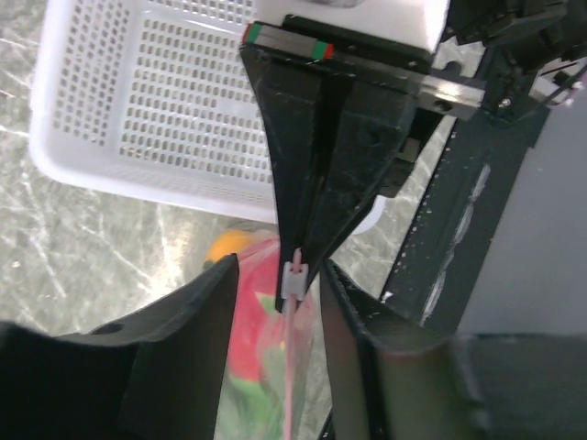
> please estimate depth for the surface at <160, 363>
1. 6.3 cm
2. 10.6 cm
1
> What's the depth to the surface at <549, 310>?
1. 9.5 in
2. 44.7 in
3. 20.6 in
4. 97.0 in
3
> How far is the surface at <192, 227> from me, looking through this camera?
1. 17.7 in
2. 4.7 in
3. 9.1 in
1
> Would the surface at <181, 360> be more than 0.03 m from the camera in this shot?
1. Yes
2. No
1
